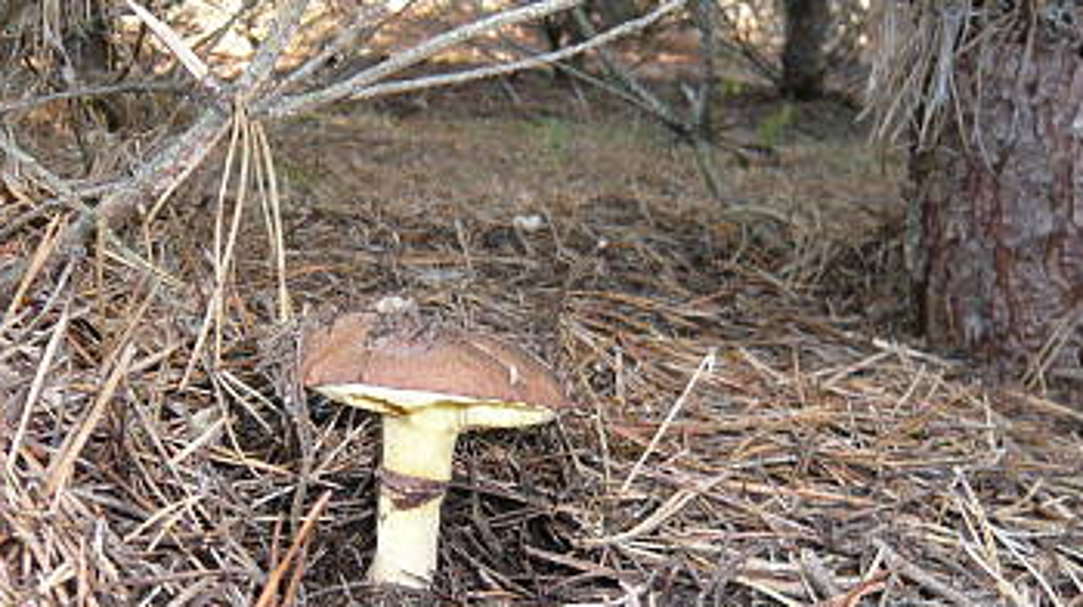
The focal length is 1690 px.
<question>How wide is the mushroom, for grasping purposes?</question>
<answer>about 8 cm</answer>
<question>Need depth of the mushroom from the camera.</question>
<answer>about 56 cm</answer>
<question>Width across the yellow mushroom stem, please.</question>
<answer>about 2 cm</answer>
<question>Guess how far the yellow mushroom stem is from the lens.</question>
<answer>about 58 cm</answer>
